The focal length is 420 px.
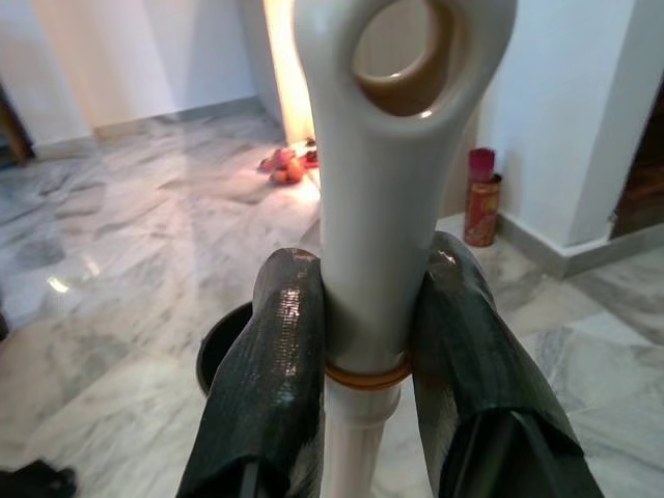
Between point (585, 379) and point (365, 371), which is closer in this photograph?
point (365, 371)

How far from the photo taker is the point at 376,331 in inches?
3.23

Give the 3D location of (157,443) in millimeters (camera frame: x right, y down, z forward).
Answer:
(-384, 422, 909)

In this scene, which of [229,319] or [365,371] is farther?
[229,319]

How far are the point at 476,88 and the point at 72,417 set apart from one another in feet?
3.913

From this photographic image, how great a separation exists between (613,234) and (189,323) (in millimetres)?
1204

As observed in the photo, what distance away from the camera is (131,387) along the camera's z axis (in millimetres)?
1035

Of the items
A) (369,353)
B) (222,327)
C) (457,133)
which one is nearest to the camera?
(457,133)

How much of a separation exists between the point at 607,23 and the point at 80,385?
1.461 m

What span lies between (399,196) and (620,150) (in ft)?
3.787

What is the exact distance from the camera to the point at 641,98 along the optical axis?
918 mm

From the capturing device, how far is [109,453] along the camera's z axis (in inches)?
35.45

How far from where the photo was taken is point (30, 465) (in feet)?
2.666

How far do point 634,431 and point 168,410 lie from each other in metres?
0.987

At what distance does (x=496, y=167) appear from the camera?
4.311 ft

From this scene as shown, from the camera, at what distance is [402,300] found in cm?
7.8

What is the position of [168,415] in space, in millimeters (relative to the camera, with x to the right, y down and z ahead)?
(-380, 383, 961)

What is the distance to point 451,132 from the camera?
0.062 m

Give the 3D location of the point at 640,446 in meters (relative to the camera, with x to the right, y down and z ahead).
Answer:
(0.593, 0.386, 0.820)

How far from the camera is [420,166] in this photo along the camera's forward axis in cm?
6.2

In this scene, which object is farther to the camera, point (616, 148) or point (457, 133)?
point (616, 148)

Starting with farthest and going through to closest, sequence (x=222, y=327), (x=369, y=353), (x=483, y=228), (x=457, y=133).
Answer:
1. (x=483, y=228)
2. (x=222, y=327)
3. (x=369, y=353)
4. (x=457, y=133)

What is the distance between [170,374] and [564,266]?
1.075m
